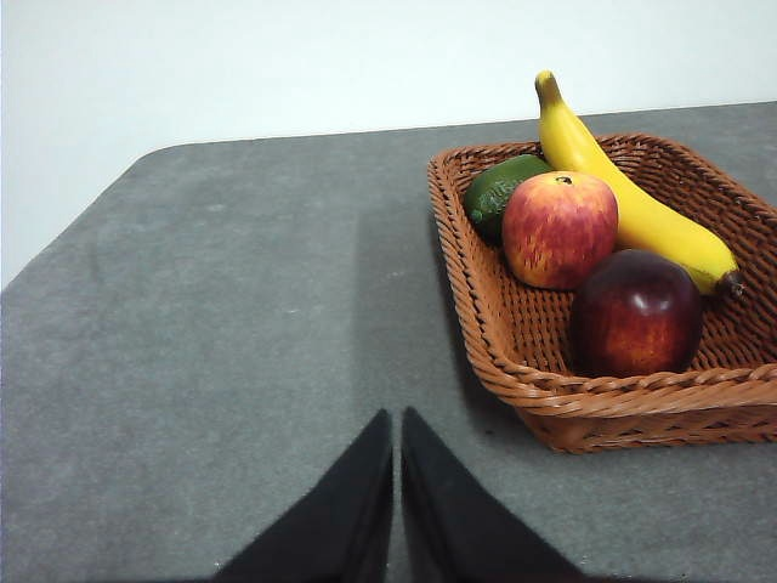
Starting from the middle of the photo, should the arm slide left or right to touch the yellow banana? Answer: Right
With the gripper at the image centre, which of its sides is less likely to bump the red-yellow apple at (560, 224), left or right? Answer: Left
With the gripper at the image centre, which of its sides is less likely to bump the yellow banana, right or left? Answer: Left
